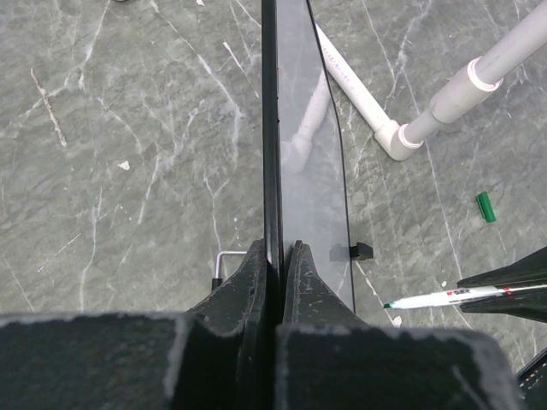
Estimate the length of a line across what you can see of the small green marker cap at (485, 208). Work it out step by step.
Actual size ≈ 4.1 cm
Edge pixels: (480, 193), (490, 222)
Size in pixels = sqrt((490 - 480)^2 + (222 - 193)^2) = 31 px
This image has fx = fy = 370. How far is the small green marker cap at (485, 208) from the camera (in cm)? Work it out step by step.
Depth = focal length * actual size / size in pixels = 370 * 4.1 / 31 = 48.9 cm
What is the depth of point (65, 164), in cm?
39.6
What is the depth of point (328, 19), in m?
0.532
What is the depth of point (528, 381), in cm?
43.6
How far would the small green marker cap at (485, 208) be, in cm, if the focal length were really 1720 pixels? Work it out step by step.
Depth = focal length * actual size / size in pixels = 1720 * 4.1 / 31 = 227.5 cm
